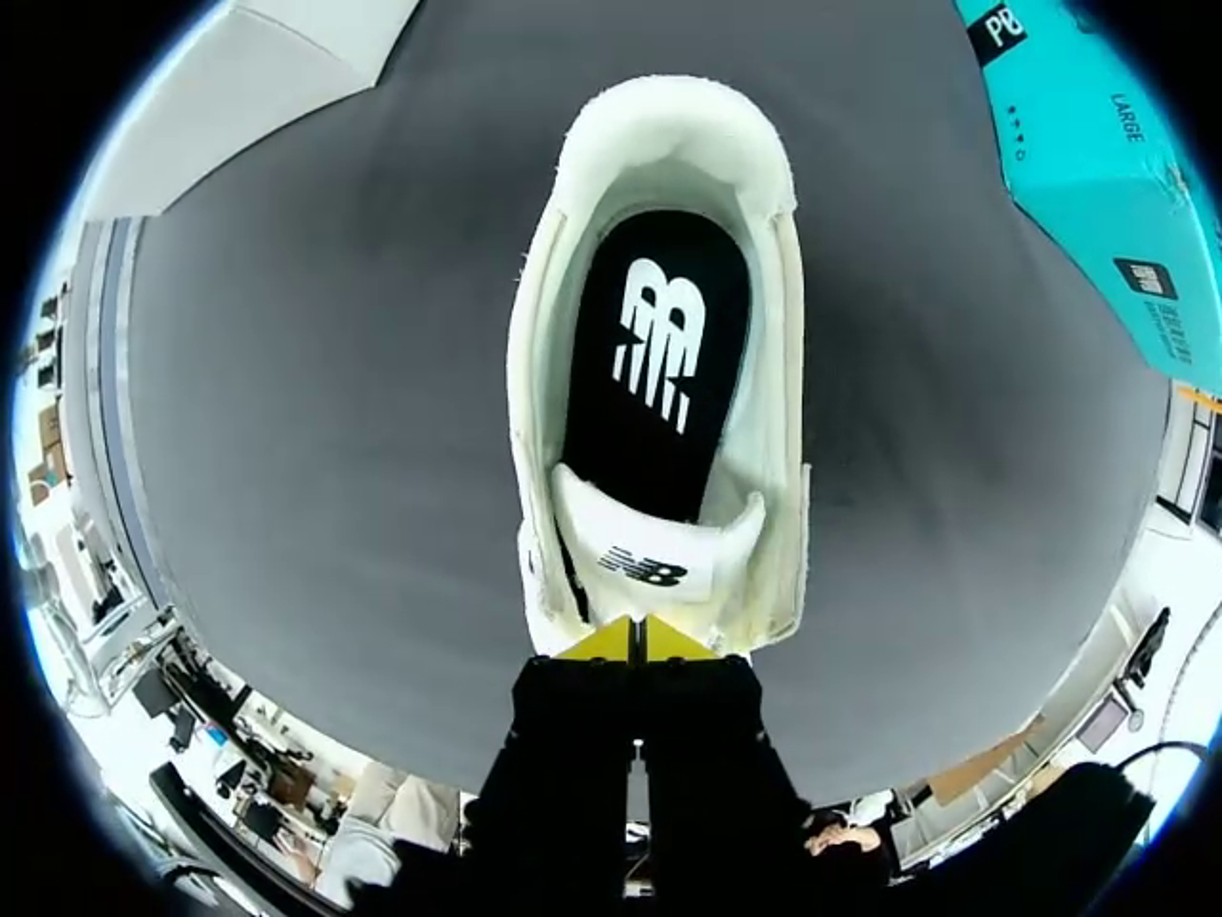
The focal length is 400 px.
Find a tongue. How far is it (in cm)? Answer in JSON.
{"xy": [642, 564], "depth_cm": 9.2}
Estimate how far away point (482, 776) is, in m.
0.317
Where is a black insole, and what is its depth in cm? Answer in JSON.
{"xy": [659, 339], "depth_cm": 13.3}
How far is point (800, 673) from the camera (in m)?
0.246
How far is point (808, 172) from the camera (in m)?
0.140
